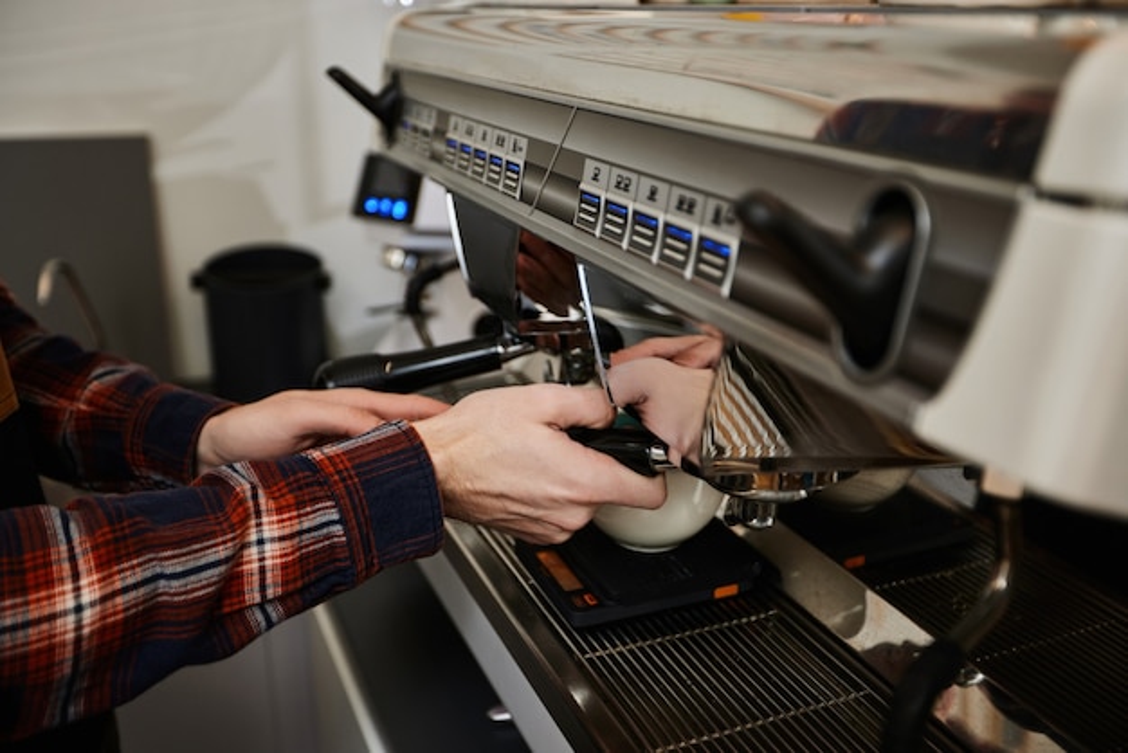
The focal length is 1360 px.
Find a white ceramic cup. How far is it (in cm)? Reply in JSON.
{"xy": [664, 517], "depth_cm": 94.2}
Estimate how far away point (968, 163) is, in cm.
55.0
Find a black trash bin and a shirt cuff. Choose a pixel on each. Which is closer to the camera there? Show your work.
Black trash bin: pixel (263, 319), depth ~ 221.7 cm
Shirt cuff: pixel (384, 496), depth ~ 79.9 cm
Depths: 79.9 < 221.7
Closer to the camera: shirt cuff
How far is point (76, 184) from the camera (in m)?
2.220
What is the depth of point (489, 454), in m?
0.809
